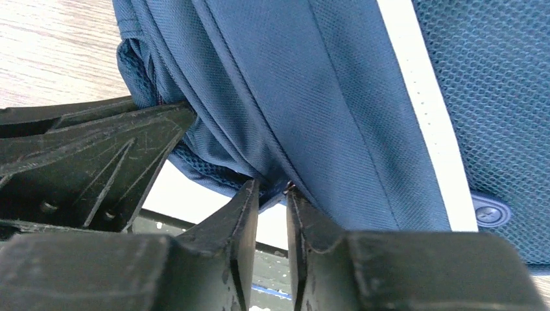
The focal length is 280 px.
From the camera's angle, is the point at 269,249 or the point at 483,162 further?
the point at 269,249

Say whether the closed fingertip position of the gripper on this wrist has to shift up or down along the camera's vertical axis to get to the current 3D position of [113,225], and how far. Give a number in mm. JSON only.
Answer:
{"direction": "down", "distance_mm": 21}

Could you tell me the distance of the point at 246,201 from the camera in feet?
0.370

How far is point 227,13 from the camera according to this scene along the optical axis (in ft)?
0.359

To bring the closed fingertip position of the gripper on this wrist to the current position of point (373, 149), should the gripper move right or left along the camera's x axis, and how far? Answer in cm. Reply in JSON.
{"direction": "right", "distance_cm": 4.8}

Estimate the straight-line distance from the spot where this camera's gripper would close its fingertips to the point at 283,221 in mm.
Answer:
130

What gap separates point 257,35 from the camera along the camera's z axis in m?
0.112

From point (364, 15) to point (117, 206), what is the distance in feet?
0.508

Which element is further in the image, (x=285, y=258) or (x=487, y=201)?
(x=285, y=258)

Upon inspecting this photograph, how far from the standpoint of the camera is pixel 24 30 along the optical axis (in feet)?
0.731

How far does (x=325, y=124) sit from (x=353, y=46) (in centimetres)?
3.4

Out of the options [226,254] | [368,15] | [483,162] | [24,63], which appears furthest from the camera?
[24,63]

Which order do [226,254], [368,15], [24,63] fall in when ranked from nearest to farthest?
1. [226,254]
2. [368,15]
3. [24,63]

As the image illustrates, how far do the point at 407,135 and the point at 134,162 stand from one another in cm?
13.7

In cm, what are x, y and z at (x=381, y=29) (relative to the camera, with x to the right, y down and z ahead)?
(4.0, -4.9, 10.7)

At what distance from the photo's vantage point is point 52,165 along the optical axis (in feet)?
0.386

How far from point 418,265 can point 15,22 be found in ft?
1.035

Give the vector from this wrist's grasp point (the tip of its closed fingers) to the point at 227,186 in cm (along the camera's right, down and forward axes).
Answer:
(-2.8, 0.2, 2.7)

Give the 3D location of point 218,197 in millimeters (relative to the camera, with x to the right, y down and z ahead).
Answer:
(-56, 39, 271)

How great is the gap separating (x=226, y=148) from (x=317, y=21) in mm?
76

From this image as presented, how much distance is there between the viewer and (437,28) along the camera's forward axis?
0.108 meters

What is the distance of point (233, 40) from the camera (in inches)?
4.44

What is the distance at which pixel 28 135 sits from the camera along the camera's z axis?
0.401ft

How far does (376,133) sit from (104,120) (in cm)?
12.9

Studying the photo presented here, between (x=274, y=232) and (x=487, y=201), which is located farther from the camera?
(x=274, y=232)

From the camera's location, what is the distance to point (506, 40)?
107mm

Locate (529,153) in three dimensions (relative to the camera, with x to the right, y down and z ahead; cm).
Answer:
(10.9, -0.1, 12.0)
